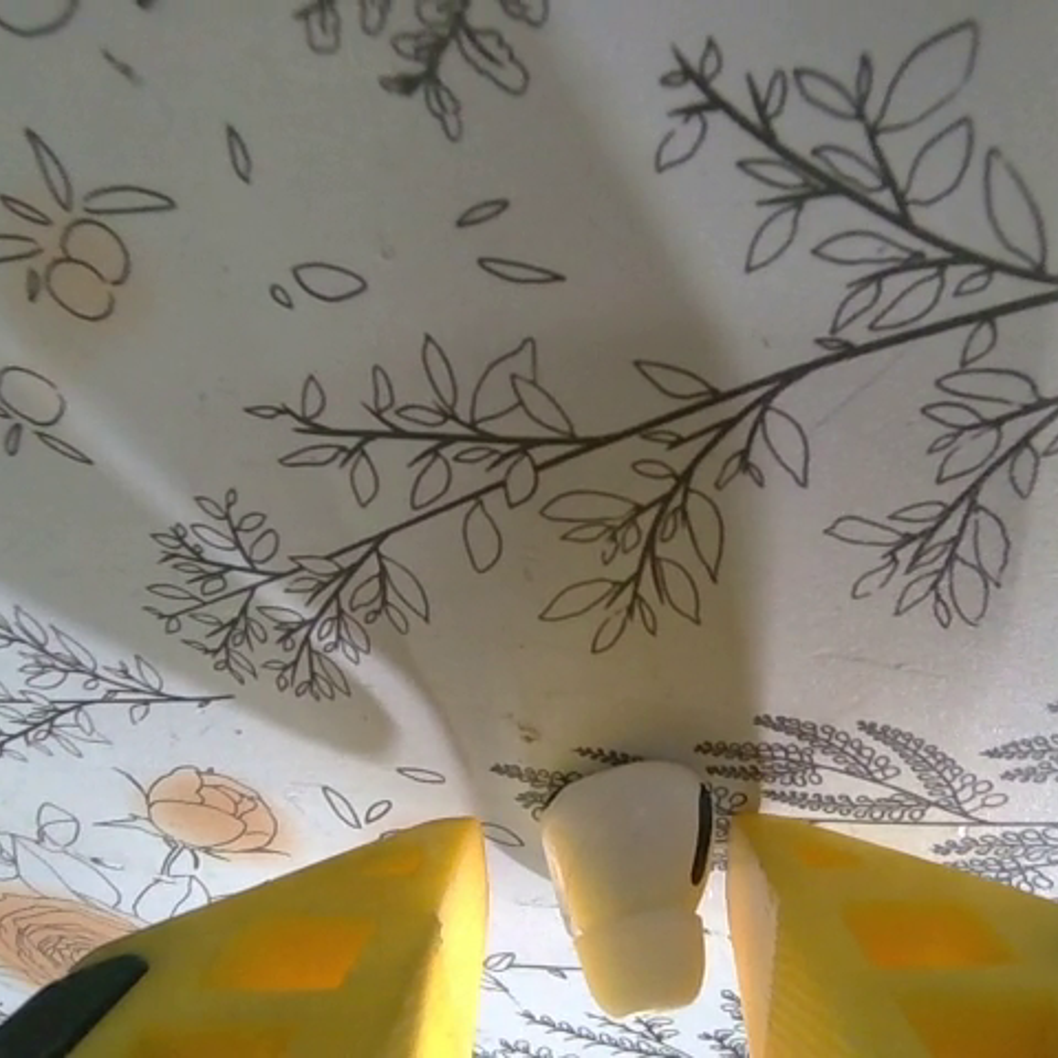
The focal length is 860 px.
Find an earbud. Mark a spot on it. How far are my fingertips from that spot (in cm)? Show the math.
Where the fingertips would meet: pixel (608, 856), depth ≈ 9.3 cm
Earbud: pixel (627, 832), depth ≈ 8.6 cm
Forward = object depth − fingertip depth = 8.6 − 9.3 = -0.7 cm
Right of the fingertips ≈ 0.2 cm
Down from the fingertips ≈ -0.5 cm
Distance = √(forward² + right² + down²) = √((-0.7)² + 0.2² + (-0.5)²) = 0.9 cm
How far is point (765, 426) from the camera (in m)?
0.063
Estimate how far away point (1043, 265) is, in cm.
5.4
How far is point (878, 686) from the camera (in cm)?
7.7
